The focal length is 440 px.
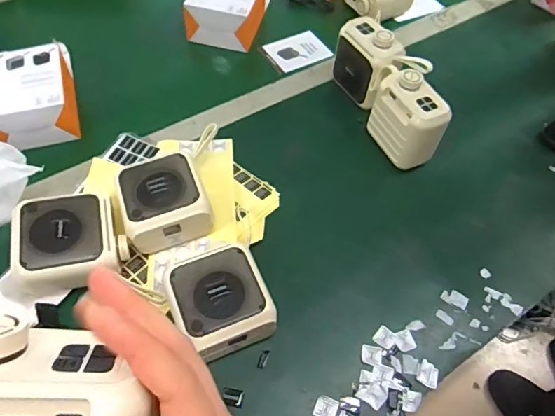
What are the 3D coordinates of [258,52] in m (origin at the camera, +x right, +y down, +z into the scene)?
(-0.030, -0.245, 0.701)

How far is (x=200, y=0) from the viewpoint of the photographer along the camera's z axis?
65.5cm

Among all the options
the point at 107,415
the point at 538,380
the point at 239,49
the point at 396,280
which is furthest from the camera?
the point at 538,380

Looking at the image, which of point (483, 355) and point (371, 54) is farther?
point (483, 355)

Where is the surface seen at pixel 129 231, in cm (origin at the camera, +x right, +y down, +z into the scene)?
(-14.7, 2.3, 44.3)

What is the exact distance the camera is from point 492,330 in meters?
0.45

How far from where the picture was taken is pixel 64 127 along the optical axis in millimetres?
554

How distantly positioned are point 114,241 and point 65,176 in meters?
0.15

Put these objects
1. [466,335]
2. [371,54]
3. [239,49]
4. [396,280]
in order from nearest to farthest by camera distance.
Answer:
[466,335] < [396,280] < [371,54] < [239,49]

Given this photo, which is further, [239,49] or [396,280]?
[239,49]

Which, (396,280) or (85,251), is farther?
(396,280)

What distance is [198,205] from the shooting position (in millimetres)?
452

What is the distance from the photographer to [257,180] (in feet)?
1.78

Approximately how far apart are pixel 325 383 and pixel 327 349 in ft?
0.10

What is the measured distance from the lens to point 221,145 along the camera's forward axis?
575mm

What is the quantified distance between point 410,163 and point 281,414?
33.1cm

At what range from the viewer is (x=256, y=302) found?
0.40 meters

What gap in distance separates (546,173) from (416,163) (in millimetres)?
171

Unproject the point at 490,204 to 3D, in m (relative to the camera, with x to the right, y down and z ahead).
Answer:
(0.263, -0.004, 0.550)

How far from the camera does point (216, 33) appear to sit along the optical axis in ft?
2.18

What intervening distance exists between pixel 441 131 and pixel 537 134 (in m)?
0.17

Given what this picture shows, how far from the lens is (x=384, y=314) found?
0.46 m

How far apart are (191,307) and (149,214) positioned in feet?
0.34
